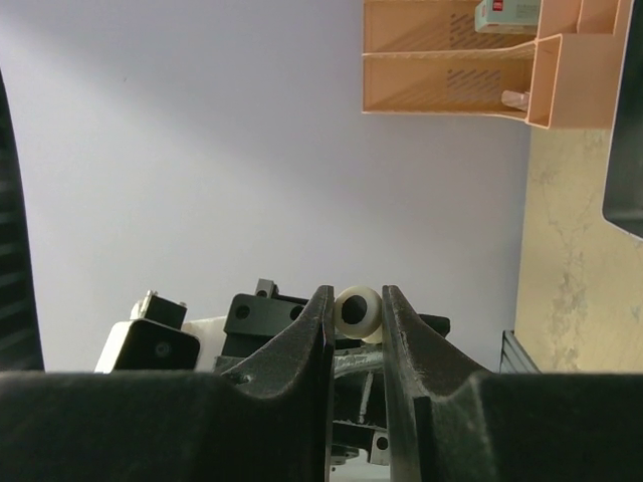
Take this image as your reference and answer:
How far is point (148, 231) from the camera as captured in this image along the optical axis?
0.85 m

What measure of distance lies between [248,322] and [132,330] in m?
0.06

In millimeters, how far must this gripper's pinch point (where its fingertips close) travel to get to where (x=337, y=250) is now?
653

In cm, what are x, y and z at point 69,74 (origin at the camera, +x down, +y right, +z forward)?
(-28.8, -43.4, 80.2)

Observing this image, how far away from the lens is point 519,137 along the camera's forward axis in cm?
70.6

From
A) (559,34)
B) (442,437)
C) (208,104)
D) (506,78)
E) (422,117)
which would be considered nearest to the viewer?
(442,437)

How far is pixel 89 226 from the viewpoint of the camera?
86.1 centimetres

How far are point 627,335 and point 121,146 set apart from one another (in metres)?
0.82

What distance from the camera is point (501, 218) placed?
0.74 meters

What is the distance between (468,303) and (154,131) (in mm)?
646

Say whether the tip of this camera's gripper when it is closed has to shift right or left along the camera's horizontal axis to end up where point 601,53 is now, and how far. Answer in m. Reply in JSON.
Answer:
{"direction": "right", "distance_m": 0.238}

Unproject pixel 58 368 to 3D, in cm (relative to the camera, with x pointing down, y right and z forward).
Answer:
(26.4, -54.0, 94.8)

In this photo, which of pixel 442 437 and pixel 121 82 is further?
pixel 121 82

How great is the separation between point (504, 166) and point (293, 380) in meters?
0.74

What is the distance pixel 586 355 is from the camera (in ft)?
1.60

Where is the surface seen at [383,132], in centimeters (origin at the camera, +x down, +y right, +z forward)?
(-18.6, 10.7, 74.1)

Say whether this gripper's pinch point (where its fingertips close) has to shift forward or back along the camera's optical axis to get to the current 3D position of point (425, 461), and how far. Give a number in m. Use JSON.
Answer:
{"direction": "back", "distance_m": 0.095}

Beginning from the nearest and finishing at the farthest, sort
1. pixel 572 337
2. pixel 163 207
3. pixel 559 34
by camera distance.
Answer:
1. pixel 559 34
2. pixel 572 337
3. pixel 163 207

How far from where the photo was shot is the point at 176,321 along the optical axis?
0.25m

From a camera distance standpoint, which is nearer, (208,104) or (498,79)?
(498,79)

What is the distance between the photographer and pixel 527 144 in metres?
0.71

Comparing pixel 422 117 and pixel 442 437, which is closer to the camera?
pixel 442 437

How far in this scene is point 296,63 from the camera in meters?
0.74

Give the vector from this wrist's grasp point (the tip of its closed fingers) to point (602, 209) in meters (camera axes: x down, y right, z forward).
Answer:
(-0.046, 0.238, 0.218)

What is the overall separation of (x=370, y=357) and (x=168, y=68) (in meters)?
0.75

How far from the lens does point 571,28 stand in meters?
0.40

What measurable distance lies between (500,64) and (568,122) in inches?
11.91
